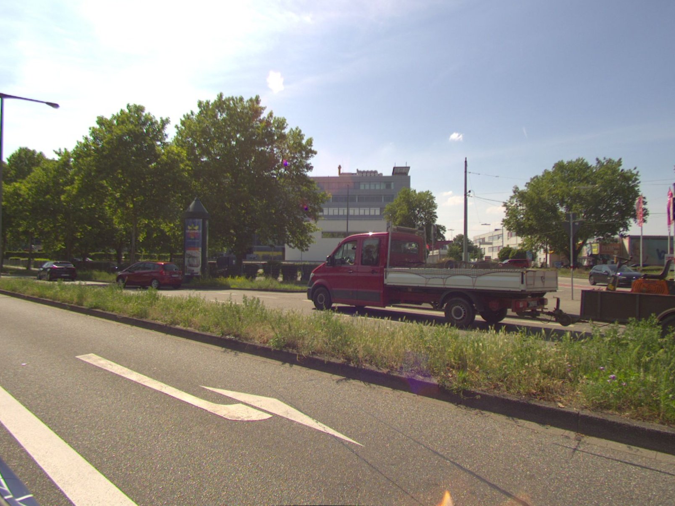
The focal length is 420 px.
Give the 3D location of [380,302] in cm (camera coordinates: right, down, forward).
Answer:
(114, 128, 1118)

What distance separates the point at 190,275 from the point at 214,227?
8904 mm

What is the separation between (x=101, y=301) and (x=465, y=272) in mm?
8933

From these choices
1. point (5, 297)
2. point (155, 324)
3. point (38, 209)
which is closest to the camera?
point (155, 324)

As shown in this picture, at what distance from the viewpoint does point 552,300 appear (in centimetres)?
870

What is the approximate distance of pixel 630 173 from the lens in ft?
267

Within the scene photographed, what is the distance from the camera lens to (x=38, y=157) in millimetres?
49845

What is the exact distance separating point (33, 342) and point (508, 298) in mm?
9099

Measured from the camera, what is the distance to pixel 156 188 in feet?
93.7

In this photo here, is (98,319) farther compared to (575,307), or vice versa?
(98,319)

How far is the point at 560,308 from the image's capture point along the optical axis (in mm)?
8228

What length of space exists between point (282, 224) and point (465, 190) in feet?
52.7

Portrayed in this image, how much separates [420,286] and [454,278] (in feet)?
2.99

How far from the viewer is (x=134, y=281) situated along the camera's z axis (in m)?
22.7

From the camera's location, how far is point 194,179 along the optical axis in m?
34.1

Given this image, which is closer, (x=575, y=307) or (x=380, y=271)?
(x=575, y=307)

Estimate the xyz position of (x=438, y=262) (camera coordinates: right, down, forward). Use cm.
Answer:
(273, 23, 1157)

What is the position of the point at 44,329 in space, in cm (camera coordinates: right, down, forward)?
(-611, 154, 860)

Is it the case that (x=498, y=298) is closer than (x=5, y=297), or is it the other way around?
(x=498, y=298)

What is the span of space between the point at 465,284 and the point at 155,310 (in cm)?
701

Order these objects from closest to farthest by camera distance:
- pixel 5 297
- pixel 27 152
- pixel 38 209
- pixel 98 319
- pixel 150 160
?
pixel 98 319, pixel 5 297, pixel 150 160, pixel 38 209, pixel 27 152

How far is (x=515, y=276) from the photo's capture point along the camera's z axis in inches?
344

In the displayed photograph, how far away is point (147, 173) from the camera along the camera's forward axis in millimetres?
28400
